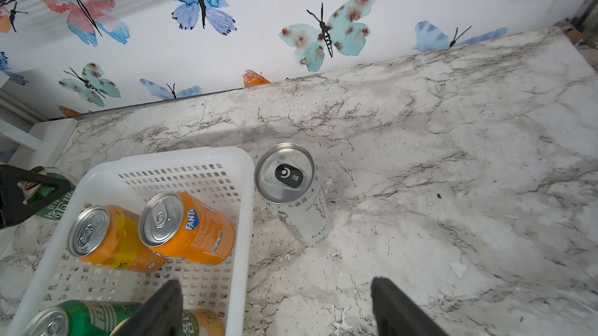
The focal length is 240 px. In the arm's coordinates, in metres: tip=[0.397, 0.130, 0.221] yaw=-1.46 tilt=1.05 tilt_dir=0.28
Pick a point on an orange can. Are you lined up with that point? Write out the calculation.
Orange can: pixel (104, 243)
Spot straight below the gripper: (323, 313)
Gap right in the image: about -0.215 m
Gap up in the image: about 0.056 m
Image right, in the arm's axes = (cos(yaw), sin(yaw)) = (cos(-1.46), sin(-1.46)) = (0.111, -0.994)
Image up, in the arm's axes = (-sin(yaw), cos(yaw)) = (0.994, 0.111)
Move = gap right * image right + gap up * image up = -0.215 * (0.111, -0.994) + 0.056 * (0.994, 0.111) = (0.032, 0.220) m
New position = tip + move = (0.397, 0.130) + (0.032, 0.220) = (0.429, 0.350) m
Length of the move = sqrt(0.032^2 + 0.220^2) = 0.222 m
Lined up (within 0.02 m)? 0.222 >= 0.02, so no
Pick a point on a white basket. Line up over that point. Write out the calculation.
White basket: pixel (210, 173)
Spot straight below the gripper: (323, 313)
Gap right in the image: about -0.121 m
Gap up in the image: about 0.142 m
Image right, in the arm's axes = (cos(yaw), sin(yaw)) = (cos(-1.46), sin(-1.46)) = (0.111, -0.994)
Image up, in the arm's axes = (-sin(yaw), cos(yaw)) = (0.994, 0.111)
Move = gap right * image right + gap up * image up = -0.121 * (0.111, -0.994) + 0.142 * (0.994, 0.111) = (0.128, 0.136) m
New position = tip + move = (0.397, 0.130) + (0.128, 0.136) = (0.525, 0.266) m
Length of the move = sqrt(0.128^2 + 0.136^2) = 0.187 m
Lined up before the move (within 0.02 m)? 0.187 >= 0.02, so no
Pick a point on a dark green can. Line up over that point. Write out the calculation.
Dark green can: pixel (70, 329)
Spot straight below the gripper: (323, 313)
Gap right in the image: about -0.224 m
Gap up in the image: about -0.016 m
Image right, in the arm's axes = (cos(yaw), sin(yaw)) = (cos(-1.46), sin(-1.46)) = (0.111, -0.994)
Image up, in the arm's axes = (-sin(yaw), cos(yaw)) = (0.994, 0.111)
Move = gap right * image right + gap up * image up = -0.224 * (0.111, -0.994) + (-0.016) * (0.994, 0.111) = (-0.041, 0.221) m
New position = tip + move = (0.397, 0.130) + (-0.041, 0.221) = (0.356, 0.351) m
Length of the move = sqrt((-0.041)^2 + 0.221^2) = 0.225 m
Lined up before the move (within 0.02 m)? 0.225 >= 0.02, so no
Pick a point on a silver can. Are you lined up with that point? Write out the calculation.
Silver can: pixel (289, 183)
Spot straight below the gripper: (323, 313)
Gap right in the image: about -0.005 m
Gap up in the image: about 0.082 m
Image right, in the arm's axes = (cos(yaw), sin(yaw)) = (cos(-1.46), sin(-1.46)) = (0.111, -0.994)
Image up, in the arm's axes = (-sin(yaw), cos(yaw)) = (0.994, 0.111)
Move = gap right * image right + gap up * image up = -0.005 * (0.111, -0.994) + 0.082 * (0.994, 0.111) = (0.081, 0.014) m
New position = tip + move = (0.397, 0.130) + (0.081, 0.014) = (0.478, 0.144) m
Length of the move = sqrt(0.081^2 + 0.014^2) = 0.082 m
Lined up (within 0.02 m)? 0.082 >= 0.02, so no
